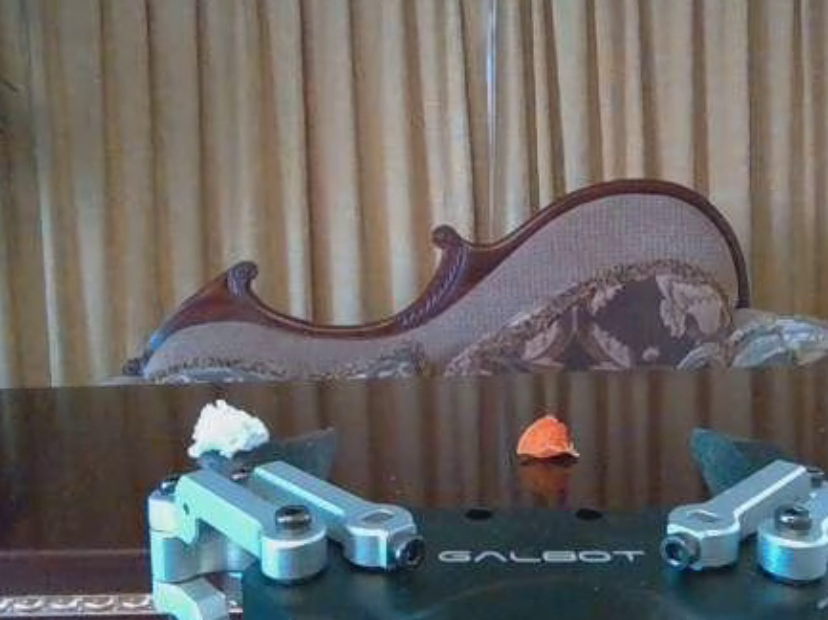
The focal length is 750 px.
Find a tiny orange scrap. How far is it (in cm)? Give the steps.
Pixel: (545, 439)
Edge pixels: (521, 437), (568, 437)
Size in the image = 568 - 521 = 47 px
Actual size ~ 3.6 cm
Distance = focal length * actual size / size in the image = 750 * 3.6 / 47 = 57.4 cm
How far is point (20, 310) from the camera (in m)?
2.573
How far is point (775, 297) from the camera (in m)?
2.598
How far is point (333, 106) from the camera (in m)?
2.532
